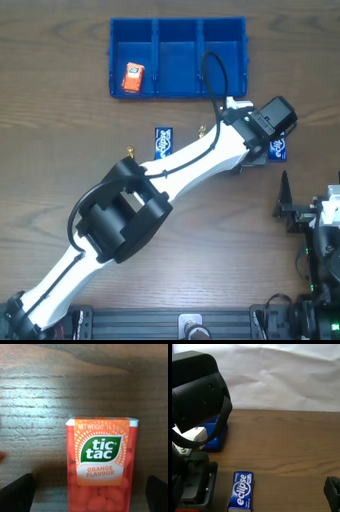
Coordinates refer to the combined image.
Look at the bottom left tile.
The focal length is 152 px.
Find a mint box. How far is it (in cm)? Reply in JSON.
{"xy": [102, 460], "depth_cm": 7.9}
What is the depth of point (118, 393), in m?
0.092
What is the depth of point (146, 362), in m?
0.090
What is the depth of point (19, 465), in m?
0.097
